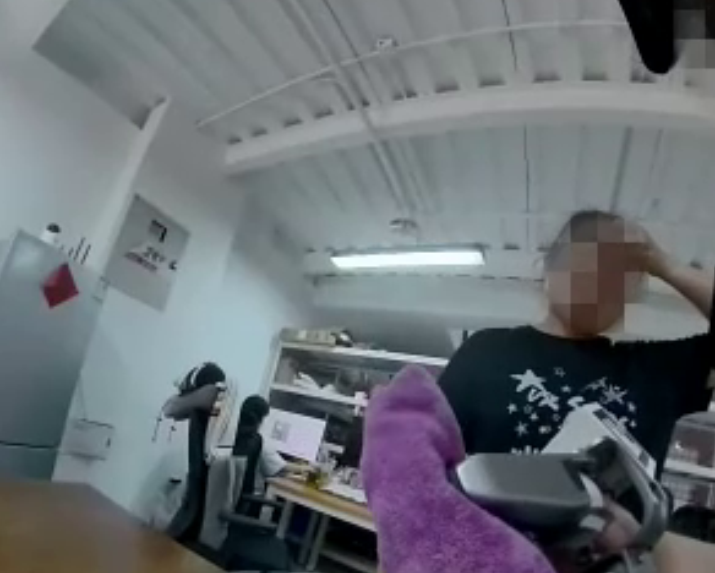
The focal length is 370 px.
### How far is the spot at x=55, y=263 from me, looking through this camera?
Looks like 120.4 cm.

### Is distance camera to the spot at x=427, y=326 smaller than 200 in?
Yes.

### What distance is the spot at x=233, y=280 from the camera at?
It's roughly 291.2 cm from the lens.

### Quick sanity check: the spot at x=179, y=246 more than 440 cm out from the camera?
No.

